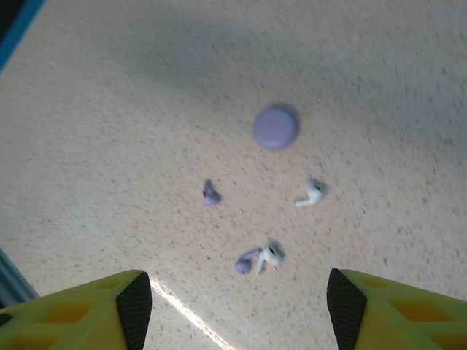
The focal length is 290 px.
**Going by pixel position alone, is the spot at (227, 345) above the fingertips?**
No.

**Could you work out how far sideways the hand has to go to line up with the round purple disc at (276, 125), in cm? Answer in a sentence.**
Relative to the jaws, the side-to-side position of the round purple disc at (276, 125) is 4.3cm to the right.

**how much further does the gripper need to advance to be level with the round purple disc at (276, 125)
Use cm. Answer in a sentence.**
In the pointing direction, the distance still to close between the jaws and the round purple disc at (276, 125) is 23.7cm.

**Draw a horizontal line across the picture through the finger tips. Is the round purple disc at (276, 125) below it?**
No.

